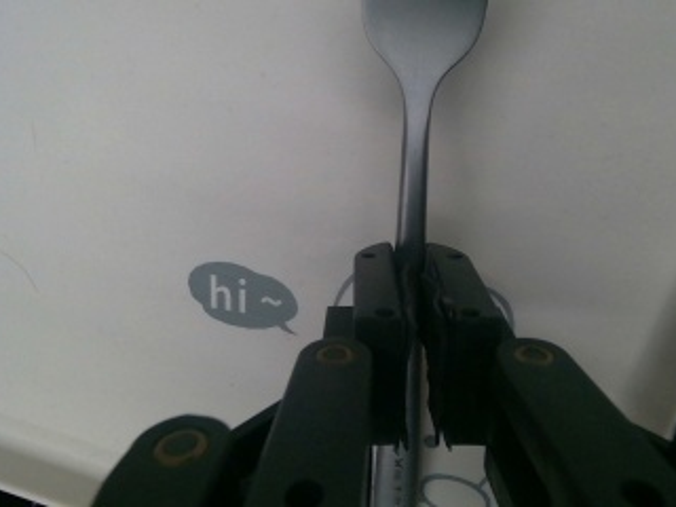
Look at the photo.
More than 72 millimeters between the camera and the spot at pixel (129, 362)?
Yes.
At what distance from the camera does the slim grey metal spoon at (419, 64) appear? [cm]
8.1 centimeters.
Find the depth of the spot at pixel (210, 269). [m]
0.137 meters.
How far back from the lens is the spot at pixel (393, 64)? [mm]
82 millimeters.
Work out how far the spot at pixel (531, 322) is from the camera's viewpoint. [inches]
4.6 inches.
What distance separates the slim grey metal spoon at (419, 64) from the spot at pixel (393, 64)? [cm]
0.5 centimeters.
